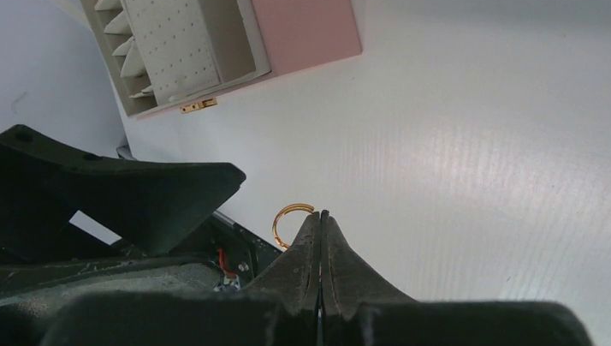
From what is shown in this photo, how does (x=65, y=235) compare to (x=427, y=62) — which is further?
(x=427, y=62)

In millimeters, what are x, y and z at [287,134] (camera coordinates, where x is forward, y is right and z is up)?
(335, -16, 34)

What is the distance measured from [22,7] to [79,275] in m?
0.599

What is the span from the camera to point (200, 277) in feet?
0.433

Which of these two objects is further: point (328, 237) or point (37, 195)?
point (37, 195)

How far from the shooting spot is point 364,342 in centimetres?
3.1

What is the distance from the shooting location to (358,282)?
0.079m

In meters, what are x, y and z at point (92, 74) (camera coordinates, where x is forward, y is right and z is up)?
(0.638, -0.357, 0.165)

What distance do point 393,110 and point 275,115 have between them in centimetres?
12.6

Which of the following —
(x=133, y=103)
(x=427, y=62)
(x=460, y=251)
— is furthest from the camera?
(x=133, y=103)

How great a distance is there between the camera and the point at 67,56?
1.981 feet

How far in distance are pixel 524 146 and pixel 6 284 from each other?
0.761ft

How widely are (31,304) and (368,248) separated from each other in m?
0.237

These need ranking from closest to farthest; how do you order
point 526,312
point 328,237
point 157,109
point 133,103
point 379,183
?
1. point 526,312
2. point 328,237
3. point 379,183
4. point 157,109
5. point 133,103

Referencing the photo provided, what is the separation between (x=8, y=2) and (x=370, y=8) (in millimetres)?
565

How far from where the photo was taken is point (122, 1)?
0.970 ft

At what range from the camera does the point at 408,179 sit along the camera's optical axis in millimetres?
256

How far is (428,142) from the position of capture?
234 millimetres

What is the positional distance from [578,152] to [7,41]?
696 millimetres

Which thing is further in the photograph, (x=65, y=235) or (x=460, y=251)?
(x=460, y=251)

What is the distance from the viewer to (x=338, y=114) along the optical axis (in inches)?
11.04

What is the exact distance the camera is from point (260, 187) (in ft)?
1.311

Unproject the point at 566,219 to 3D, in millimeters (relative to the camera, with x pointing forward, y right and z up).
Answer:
(190, 140, -25)
